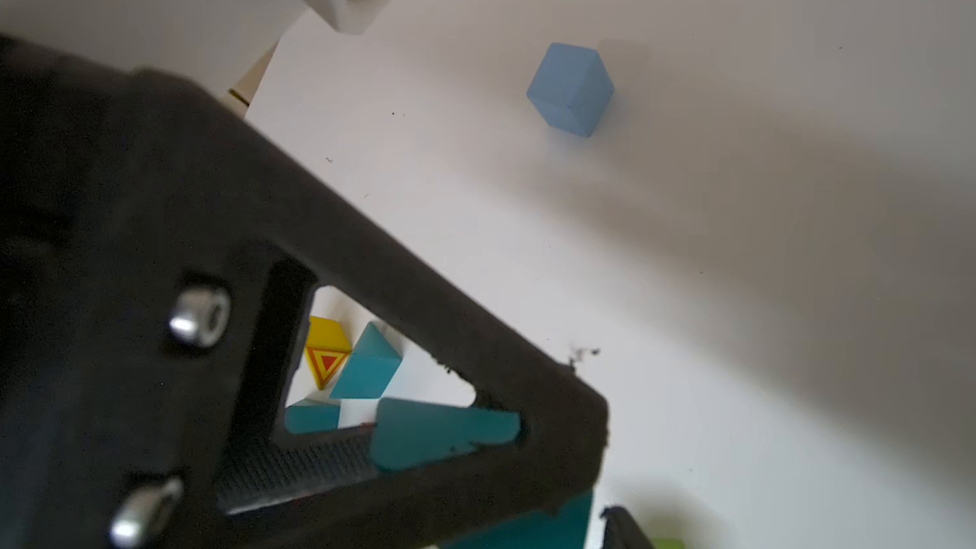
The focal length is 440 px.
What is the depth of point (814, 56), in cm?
19.1
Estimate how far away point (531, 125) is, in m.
0.257
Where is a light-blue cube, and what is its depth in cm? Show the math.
Position in the image: (572, 88)
Opposite edges: (538, 70), (606, 104)
Span in the image = sqrt((606 - 538)**2 + (104 - 70)**2) = 76 px
Actual span ~ 3.9 cm
Depth = focal length * actual span / span in the image = 440 * 3.9 / 76 = 22.6 cm
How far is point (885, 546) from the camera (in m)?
0.150
